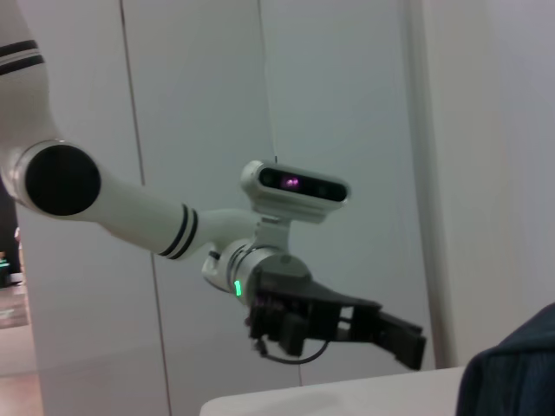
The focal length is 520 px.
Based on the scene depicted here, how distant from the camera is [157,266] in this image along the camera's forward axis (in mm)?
1632

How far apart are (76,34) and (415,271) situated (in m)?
1.14

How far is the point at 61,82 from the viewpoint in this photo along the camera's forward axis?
148.9 cm

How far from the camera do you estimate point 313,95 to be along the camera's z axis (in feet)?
4.60

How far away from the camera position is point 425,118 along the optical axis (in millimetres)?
1292

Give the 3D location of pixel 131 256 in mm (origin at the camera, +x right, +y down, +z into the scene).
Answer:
(-470, 144, 1632)

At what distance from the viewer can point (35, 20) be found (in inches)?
58.06

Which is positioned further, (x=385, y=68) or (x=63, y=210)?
(x=385, y=68)

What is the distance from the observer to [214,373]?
1.67 metres

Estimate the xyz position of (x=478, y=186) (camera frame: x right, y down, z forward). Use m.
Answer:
(0.391, -0.046, 1.059)

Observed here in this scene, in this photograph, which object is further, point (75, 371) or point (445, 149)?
point (75, 371)

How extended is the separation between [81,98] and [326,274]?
33.44 inches

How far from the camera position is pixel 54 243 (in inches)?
64.54

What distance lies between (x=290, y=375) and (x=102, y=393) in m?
0.60

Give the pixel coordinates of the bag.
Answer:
(516, 368)

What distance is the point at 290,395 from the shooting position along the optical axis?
2.385 ft

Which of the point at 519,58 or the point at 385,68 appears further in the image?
the point at 385,68

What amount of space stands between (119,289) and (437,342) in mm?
958
